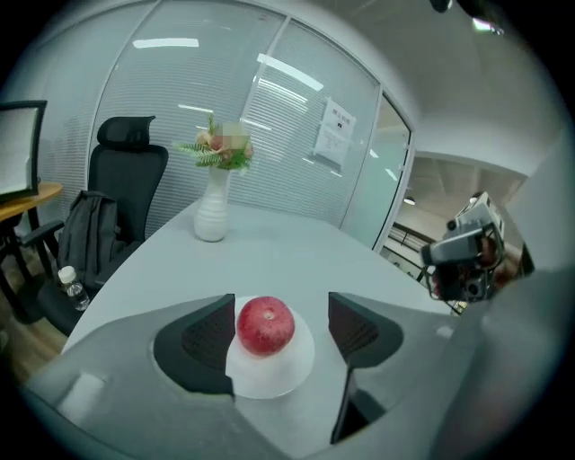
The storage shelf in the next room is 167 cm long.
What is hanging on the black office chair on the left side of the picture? A dark backpack
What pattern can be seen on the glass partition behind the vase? The glass partition shows fine horizontal lines, like closed blinds.
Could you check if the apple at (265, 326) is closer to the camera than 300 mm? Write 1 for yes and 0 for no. 1
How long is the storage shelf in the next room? The storage shelf in the next room is 167 cm long.
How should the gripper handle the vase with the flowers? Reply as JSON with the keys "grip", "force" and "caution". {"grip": "hold it around the body", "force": "gentle but steady", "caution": "keep it upright and avoid crushing the flowers"}
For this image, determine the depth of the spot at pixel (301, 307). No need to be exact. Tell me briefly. Around 241 mm.
